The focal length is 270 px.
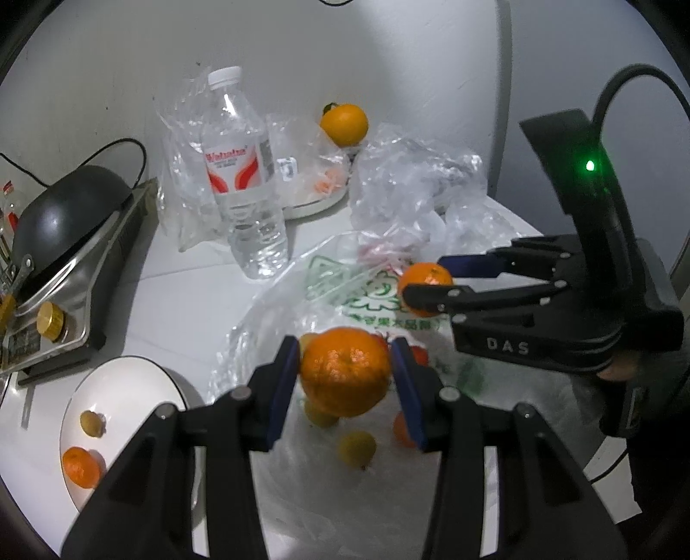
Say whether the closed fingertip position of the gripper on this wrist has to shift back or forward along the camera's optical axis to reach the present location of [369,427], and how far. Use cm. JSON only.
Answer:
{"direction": "forward", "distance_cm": 3.6}

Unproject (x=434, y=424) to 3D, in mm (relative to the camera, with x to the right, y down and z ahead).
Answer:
(27, 43, 66)

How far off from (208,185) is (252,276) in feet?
0.40

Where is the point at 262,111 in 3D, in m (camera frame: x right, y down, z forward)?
(-0.171, -0.353, 0.460)

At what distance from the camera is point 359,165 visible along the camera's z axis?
25.0cm

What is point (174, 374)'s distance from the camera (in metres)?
0.20

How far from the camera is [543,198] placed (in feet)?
1.44

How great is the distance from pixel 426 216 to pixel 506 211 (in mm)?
257

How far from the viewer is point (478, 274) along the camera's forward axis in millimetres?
182

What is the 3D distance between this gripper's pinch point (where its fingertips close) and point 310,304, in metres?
0.11

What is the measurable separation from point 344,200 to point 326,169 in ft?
0.24

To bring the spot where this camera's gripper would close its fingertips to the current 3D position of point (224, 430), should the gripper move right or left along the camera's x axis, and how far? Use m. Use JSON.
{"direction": "left", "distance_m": 0.032}

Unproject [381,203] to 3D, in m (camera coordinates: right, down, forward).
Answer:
(0.037, -0.074, 0.252)

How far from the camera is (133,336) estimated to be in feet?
0.76

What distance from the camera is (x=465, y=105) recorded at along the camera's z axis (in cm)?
58.7

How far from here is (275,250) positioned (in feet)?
0.93

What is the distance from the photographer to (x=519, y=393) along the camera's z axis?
0.550ft

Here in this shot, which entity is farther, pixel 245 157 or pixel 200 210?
pixel 200 210

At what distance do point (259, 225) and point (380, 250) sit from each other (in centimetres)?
12.2

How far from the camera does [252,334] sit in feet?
0.57

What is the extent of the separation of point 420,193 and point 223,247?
0.27 m

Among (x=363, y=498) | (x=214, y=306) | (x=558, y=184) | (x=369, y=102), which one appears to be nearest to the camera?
(x=558, y=184)

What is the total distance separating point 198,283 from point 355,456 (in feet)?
0.87

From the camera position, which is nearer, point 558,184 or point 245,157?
point 558,184

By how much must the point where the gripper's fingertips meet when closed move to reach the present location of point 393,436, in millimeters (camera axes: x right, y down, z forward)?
(36, 77, 30)

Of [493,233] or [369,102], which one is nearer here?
[493,233]

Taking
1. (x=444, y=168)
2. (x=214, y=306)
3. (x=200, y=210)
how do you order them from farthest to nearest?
(x=200, y=210) > (x=214, y=306) > (x=444, y=168)
